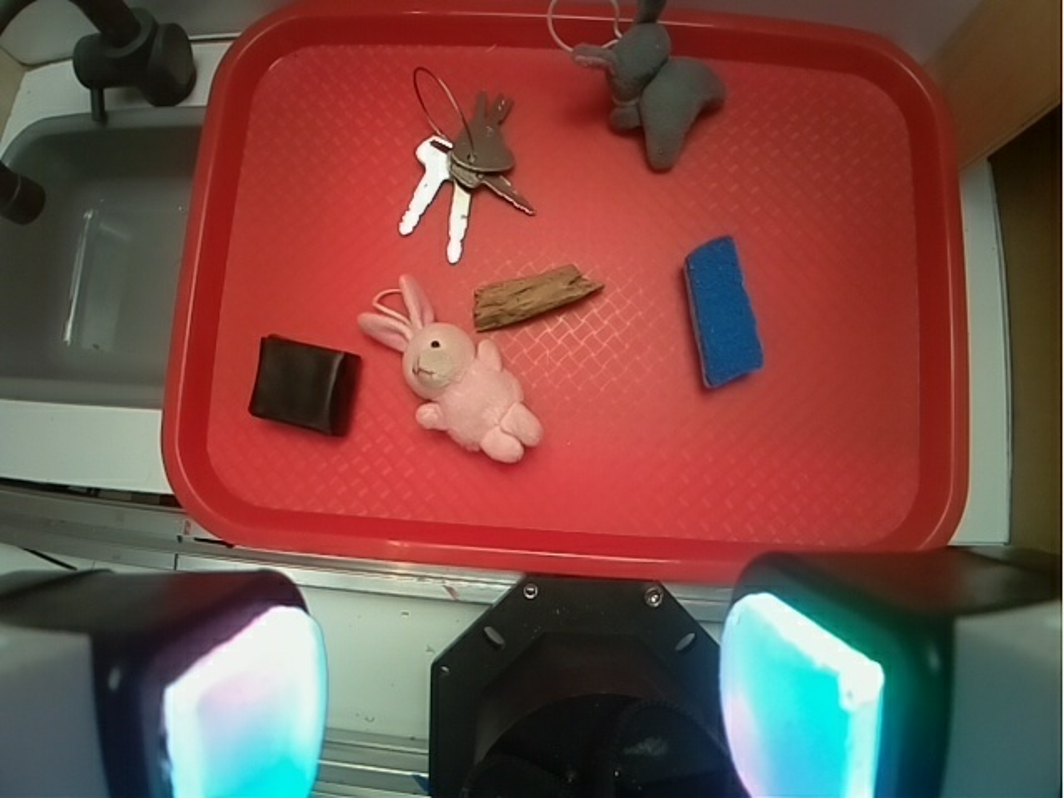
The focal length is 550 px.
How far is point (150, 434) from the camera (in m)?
0.293
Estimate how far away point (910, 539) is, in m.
0.273
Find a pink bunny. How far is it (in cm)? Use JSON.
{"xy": [458, 373], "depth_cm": 25.7}
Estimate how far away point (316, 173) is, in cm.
29.8
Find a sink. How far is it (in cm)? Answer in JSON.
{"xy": [82, 281], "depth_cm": 30.7}
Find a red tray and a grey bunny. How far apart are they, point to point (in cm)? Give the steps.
Red tray: pixel (832, 499), depth ~ 28.2 cm
Grey bunny: pixel (657, 92), depth ~ 27.3 cm
Gap across the image ~ 23.0 cm
Depth gap = 28.2 - 27.3 = 0.9 cm
Straight-line distance = sqrt(gap across the image**2 + depth gap**2) = sqrt(23.0**2 + 0.9**2) = 23.0 cm
